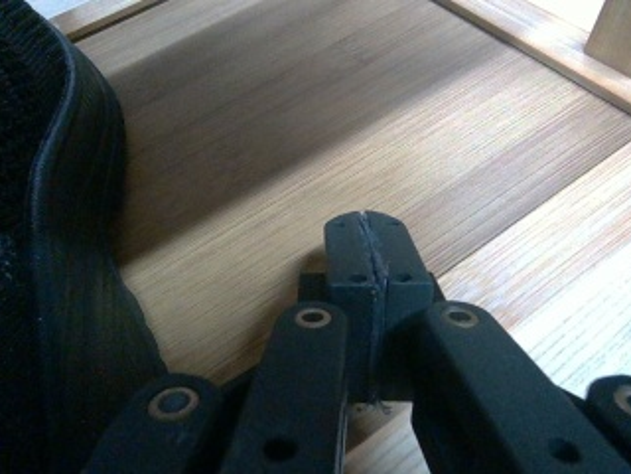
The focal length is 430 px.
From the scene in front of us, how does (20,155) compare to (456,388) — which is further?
(20,155)

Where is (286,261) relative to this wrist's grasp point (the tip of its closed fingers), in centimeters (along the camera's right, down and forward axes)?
(-1.9, -0.1, 0.9)

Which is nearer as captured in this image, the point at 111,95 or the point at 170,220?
the point at 170,220

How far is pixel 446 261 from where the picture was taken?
11.5 cm

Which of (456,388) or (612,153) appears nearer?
(456,388)

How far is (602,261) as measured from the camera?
0.366 feet

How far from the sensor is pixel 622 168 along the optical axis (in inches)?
4.55

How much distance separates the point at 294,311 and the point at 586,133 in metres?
0.11

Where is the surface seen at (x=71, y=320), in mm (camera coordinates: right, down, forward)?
(-44, 15, 78)

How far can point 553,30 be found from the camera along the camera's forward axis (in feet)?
0.49

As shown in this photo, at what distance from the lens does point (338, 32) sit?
6.84 inches

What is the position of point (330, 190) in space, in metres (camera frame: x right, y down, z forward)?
(0.005, -0.014, 0.133)

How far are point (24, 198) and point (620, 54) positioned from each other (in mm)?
168

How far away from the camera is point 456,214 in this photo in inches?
4.81

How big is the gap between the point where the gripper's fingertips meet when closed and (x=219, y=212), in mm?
49

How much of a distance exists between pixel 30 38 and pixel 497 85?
0.15 m

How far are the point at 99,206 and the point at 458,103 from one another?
12.0 cm

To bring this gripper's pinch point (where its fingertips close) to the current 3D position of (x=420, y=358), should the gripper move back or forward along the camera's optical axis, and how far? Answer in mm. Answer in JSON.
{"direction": "back", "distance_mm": 42}

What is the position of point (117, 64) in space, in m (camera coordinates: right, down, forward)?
(-0.085, -0.074, 0.185)

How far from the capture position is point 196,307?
119 millimetres

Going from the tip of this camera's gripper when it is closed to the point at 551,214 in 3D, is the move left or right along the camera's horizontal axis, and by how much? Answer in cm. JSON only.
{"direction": "right", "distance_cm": 5.1}

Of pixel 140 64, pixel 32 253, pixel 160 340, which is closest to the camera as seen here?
pixel 32 253

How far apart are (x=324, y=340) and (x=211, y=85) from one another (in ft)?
0.44

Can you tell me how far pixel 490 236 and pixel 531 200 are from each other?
0.057 ft

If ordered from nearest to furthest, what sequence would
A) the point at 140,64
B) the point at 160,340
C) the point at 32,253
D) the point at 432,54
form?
the point at 32,253 < the point at 160,340 < the point at 432,54 < the point at 140,64

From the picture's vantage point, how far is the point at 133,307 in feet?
0.38

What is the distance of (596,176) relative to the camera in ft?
0.38
